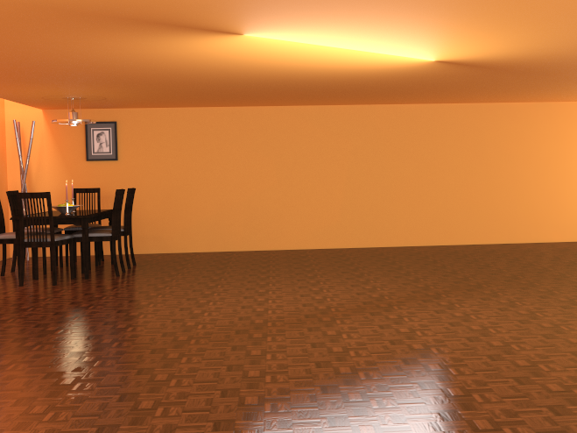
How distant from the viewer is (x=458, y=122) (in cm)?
928

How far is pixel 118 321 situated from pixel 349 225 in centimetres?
471

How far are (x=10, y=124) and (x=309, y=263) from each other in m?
3.98

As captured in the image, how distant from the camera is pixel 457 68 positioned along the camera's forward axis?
6.08 m

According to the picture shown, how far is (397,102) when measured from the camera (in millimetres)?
8961

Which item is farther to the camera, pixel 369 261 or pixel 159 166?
pixel 159 166

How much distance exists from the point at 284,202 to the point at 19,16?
5.62 meters

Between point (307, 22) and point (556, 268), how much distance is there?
13.0ft

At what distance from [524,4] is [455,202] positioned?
573 cm

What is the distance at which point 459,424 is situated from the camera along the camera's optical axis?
2.78 metres

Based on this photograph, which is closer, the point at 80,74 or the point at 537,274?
the point at 80,74

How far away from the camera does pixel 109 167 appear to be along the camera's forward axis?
363 inches

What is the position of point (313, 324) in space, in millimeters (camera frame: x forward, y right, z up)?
(4695, 150, -652)

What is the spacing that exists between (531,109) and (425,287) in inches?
164

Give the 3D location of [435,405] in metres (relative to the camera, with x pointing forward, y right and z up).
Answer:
(3.01, 0.57, -0.74)

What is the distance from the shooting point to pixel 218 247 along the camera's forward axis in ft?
30.5

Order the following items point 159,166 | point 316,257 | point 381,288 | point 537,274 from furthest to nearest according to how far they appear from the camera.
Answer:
point 159,166 → point 316,257 → point 537,274 → point 381,288

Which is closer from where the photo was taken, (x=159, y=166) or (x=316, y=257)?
(x=316, y=257)

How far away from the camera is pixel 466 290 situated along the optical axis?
583cm

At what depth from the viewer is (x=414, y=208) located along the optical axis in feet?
30.6

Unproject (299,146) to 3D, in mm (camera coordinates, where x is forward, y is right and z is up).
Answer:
(9259, 128, 831)

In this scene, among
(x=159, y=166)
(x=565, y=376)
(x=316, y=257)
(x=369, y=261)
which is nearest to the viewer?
(x=565, y=376)

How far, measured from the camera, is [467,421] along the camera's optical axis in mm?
2811
